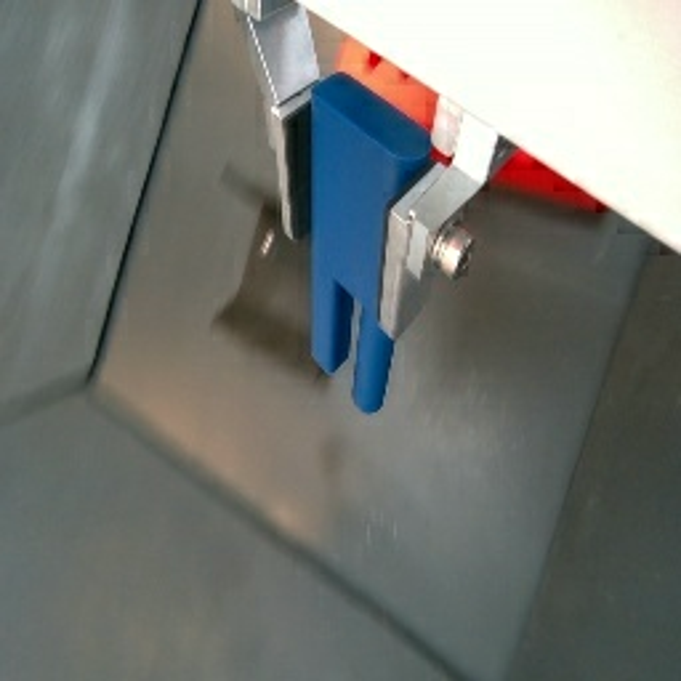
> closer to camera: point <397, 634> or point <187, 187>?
point <397, 634>
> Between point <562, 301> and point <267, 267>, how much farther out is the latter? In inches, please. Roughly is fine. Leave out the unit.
4
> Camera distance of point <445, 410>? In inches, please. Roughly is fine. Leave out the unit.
14
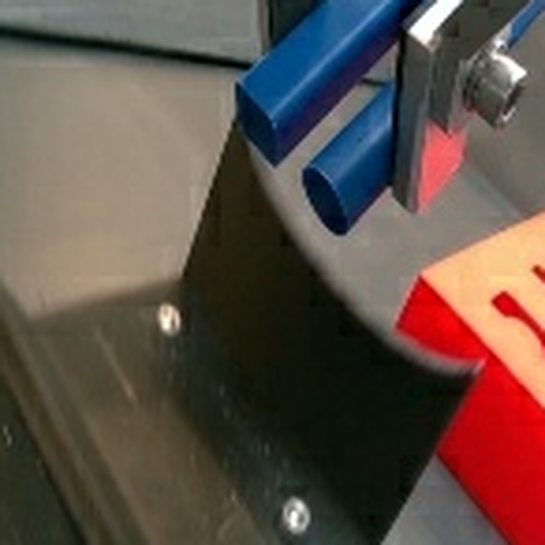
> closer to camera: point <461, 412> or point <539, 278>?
point <461, 412>
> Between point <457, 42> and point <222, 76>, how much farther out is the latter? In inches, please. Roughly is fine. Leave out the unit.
13
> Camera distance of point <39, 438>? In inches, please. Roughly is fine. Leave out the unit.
6
